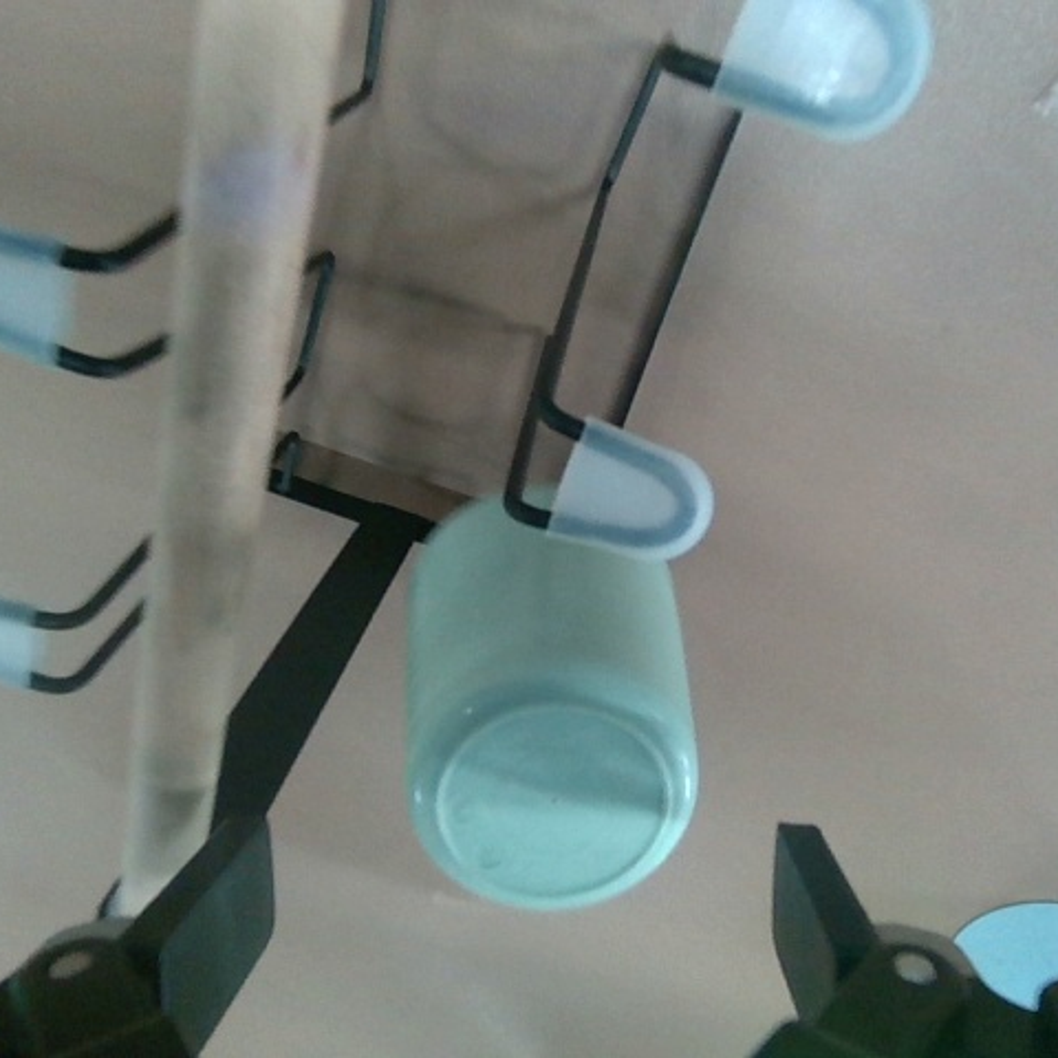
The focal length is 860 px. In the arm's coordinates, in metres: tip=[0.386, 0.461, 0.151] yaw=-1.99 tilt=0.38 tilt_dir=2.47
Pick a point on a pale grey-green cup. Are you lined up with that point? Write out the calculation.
Pale grey-green cup: pixel (552, 730)
Spot straight below the gripper: (539, 813)
Offset right in the picture ≈ 0.003 m
Offset up in the picture ≈ 0.019 m
Picture right, in the arm's axes = (cos(yaw), sin(yaw)) = (cos(-1.99), sin(-1.99)) = (-0.407, -0.913)
Picture up, in the arm's axes = (-sin(yaw), cos(yaw)) = (0.913, -0.407)
Move = offset right × picture right + offset up × picture up = 0.003 × (-0.407, -0.913) + 0.019 × (0.913, -0.407) = (0.016, -0.010) m
New position = tip + move = (0.386, 0.461) + (0.016, -0.010) = (0.402, 0.451) m
Distance to move = √(0.016² + (-0.010)²) = 0.019 m
Lined up (within 0.02 m)? 0.019 < 0.02, so yes
